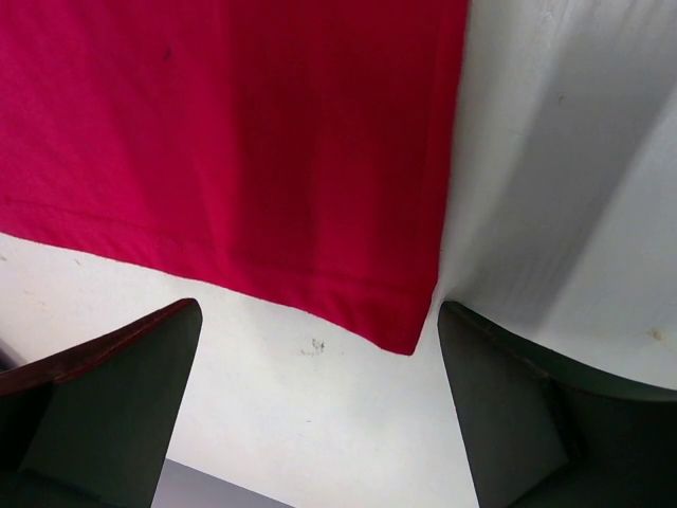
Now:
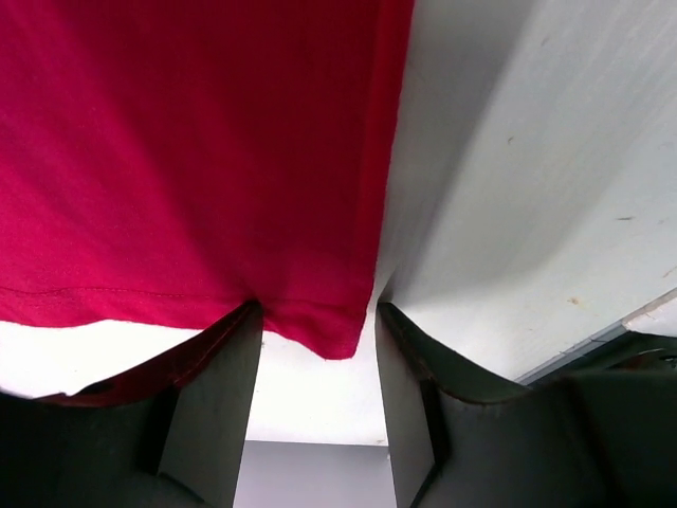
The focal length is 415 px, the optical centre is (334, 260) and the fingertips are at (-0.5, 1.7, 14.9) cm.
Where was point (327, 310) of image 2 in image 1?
[379, 289]
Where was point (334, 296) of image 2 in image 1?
[387, 273]
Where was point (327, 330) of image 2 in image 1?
[380, 314]
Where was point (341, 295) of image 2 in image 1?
[397, 273]
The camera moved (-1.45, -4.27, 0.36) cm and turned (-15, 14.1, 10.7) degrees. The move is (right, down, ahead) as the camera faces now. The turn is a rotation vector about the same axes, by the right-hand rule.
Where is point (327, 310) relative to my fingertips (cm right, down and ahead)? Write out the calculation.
Same point in image 1: (379, 289)
Lens distortion: small
With the camera's turn undone = (379, 289) rotated by (15, -14.1, -10.7) degrees = (271, 180)
Disparity in y = 180 - 310 = -130 px
Pixels from centre = 180 - 260 = -80 px
Depth = (focal length * move down - pixels from centre * move ahead) / disparity = (415 * (-4.27) - (-80) * 0.36) / (-130) = (-1772.05 - (-28.8)) / (-130) = -1743.25 / (-130) = 13.4 cm
Right of the camera = (x - centre x) * depth / focal length = (327 - 334) * 13.4 / 415 = -0.2 cm
Down from the camera = (y - centre y) * depth / focal length = (310 - 260) * 13.4 / 415 = 1.6 cm
From the fingertips = (right, down, depth) - fingertips = (-0.2, 1.6, 13.4) - (-0.5, 1.7, 14.9) = (0.3, -0.1, -1.5) cm
Would closing now pinch that exact spot? maybe
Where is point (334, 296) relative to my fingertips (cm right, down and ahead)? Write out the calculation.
Same point in image 1: (387, 273)
Lens distortion: small
With the camera's turn undone = (387, 273) rotated by (15, -14.1, -10.7) degrees = (275, 162)
Disparity in y = 162 - 296 = -134 px
Pixels from centre = 162 - 260 = -98 px
Depth = (focal length * move down - pixels from centre * move ahead) / disparity = (415 * (-4.27) - (-98) * 0.36) / (-134) = (-1772.05 - (-35.28)) / (-134) = -1736.77 / (-134) = 13.0 cm
Right of the camera = (x - centre x) * depth / focal length = (334 - 334) * 13.0 / 415 = 0.0 cm
Down from the camera = (y - centre y) * depth / focal length = (296 - 260) * 13.0 / 415 = 1.1 cm
From the fingertips = (right, down, depth) - fingertips = (0.0, 1.1, 13.0) - (-0.5, 1.7, 14.9) = (0.5, -0.6, -1.9) cm
Would closing now pinch that exact spot? no
